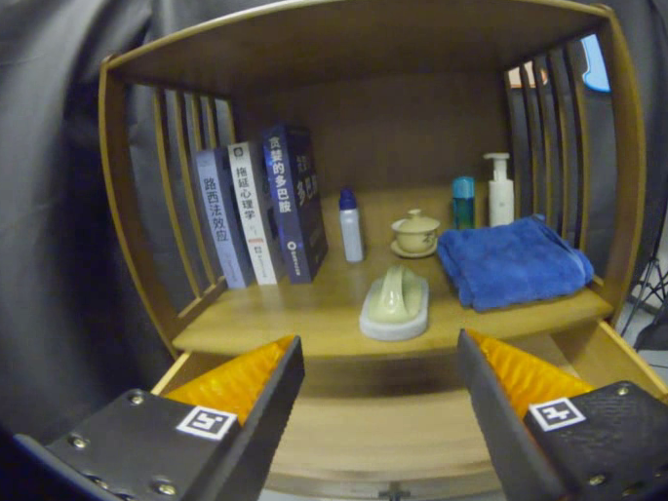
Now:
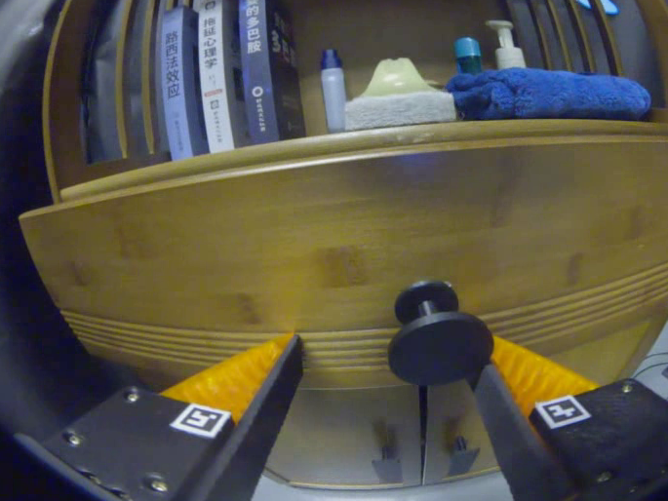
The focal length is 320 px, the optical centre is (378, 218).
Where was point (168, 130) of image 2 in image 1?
[222, 264]
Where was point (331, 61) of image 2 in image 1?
[347, 203]
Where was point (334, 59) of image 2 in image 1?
[349, 201]
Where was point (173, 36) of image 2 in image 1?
[210, 183]
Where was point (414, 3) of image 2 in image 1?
[422, 122]
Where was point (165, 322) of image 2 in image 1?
hidden
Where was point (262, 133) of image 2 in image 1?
[298, 276]
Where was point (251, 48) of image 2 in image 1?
[282, 207]
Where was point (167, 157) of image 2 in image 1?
[225, 287]
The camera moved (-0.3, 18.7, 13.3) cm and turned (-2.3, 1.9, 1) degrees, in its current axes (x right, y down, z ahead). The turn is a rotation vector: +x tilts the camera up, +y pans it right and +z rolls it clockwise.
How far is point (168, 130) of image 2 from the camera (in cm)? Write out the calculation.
Same point in image 1: (222, 264)
Lens distortion: too large to triangulate
Estimated depth ≈ 30.9 cm
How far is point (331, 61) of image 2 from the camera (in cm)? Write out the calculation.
Same point in image 1: (347, 203)
Lens distortion: too large to triangulate
Estimated depth ≈ 36.8 cm
